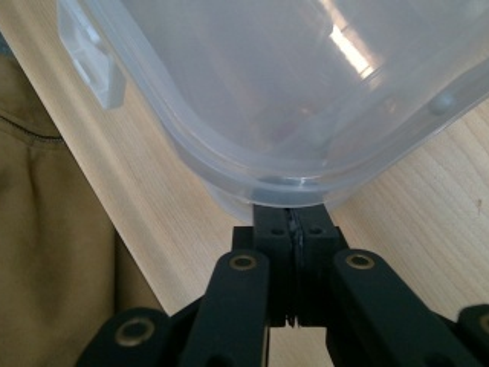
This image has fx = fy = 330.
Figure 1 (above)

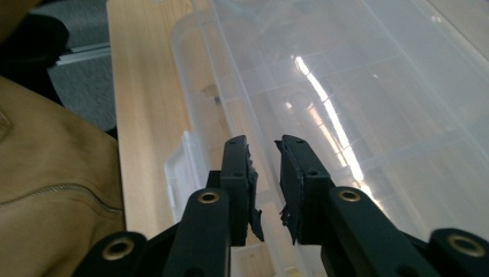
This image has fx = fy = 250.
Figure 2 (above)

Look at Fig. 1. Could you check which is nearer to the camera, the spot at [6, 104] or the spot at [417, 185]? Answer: That's the spot at [417, 185].
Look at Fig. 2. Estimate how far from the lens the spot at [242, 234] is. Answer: Roughly 8.1 centimetres.
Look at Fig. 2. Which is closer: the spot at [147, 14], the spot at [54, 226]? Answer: The spot at [54, 226], it seems.
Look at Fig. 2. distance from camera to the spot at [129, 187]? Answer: 27.0 centimetres or so.
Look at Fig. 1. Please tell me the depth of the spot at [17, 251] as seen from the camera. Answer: 22.4 centimetres or so.
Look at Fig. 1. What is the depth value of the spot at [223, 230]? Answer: It's 23.6 centimetres away.
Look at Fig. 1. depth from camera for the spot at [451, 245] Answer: Depth: 21.2 centimetres.
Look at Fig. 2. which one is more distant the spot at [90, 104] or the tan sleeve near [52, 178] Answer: The spot at [90, 104] is the farther one.
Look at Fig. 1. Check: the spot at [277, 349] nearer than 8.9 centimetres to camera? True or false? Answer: False
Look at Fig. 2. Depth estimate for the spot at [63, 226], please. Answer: Approximately 20.2 centimetres.
